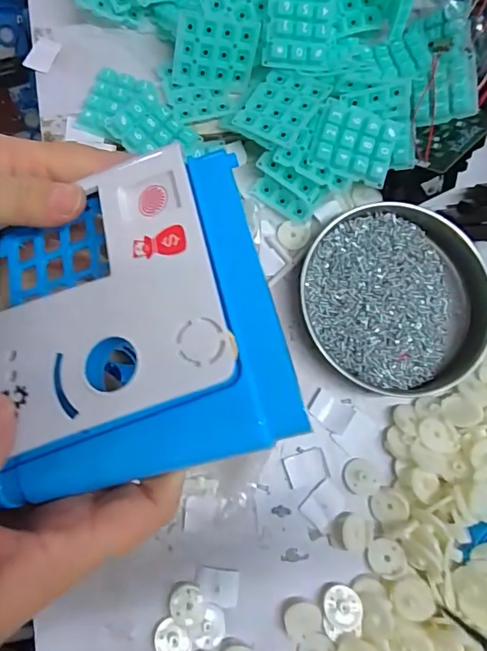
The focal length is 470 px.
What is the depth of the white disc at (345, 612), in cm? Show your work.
Edge pixels: (335, 584), (335, 641)
Physical size ≈ 3.6 cm
Size in the image = 641 - 584 = 57 px
Distance from the camera = focal length · physical size / size in the image = 470 · 3.6 / 57 = 29.7 cm
